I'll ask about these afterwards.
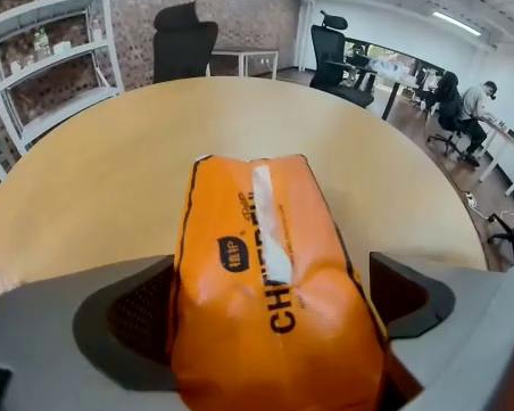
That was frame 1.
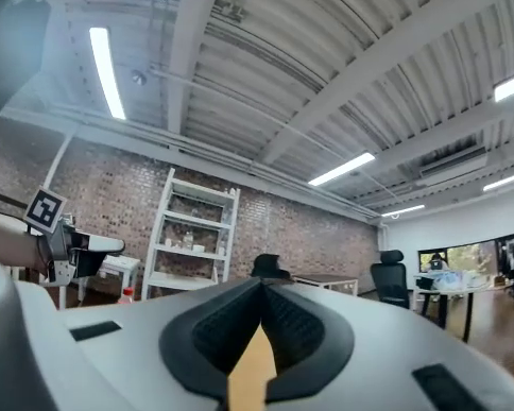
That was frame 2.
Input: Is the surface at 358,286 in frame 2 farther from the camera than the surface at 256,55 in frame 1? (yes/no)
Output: yes
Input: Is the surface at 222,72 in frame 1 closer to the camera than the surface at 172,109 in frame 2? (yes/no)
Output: no
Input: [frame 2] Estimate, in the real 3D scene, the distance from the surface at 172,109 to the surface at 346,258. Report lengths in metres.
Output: approx. 4.19 m
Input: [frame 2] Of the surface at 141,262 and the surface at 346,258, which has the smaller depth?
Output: the surface at 141,262
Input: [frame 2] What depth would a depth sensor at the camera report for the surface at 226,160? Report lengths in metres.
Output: approx. 2.27 m
